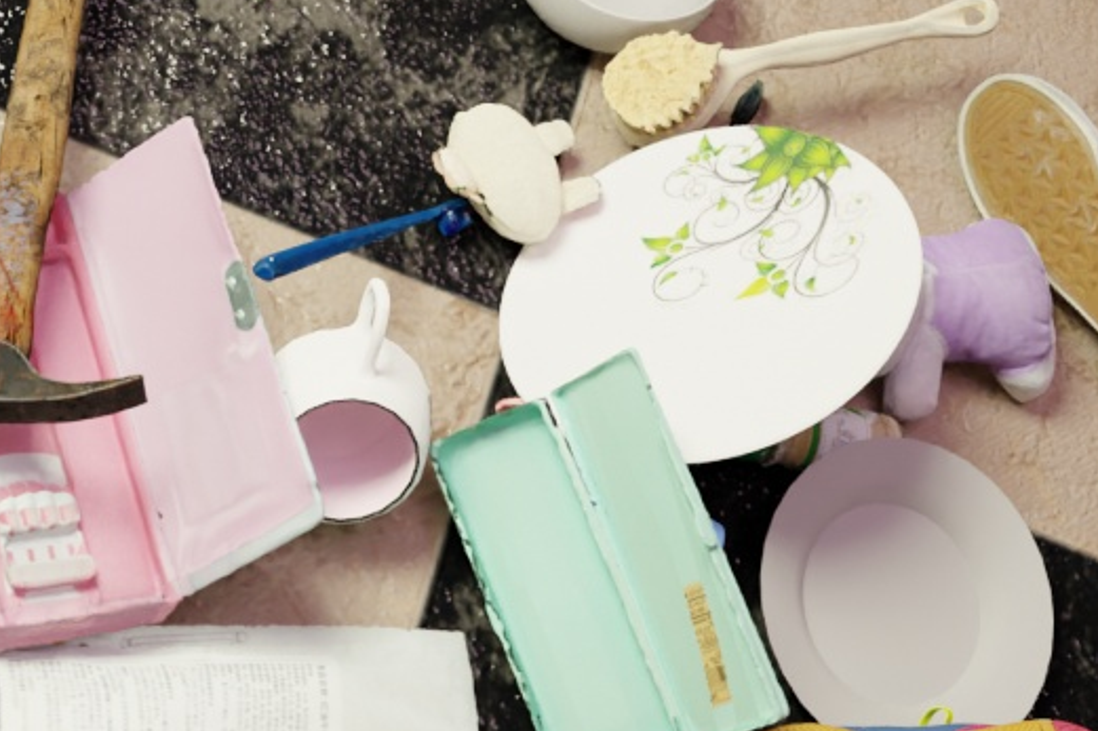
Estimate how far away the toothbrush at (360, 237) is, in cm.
100.2
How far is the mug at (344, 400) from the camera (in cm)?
94.7
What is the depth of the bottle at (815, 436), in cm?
106.2
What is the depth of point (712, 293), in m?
1.021
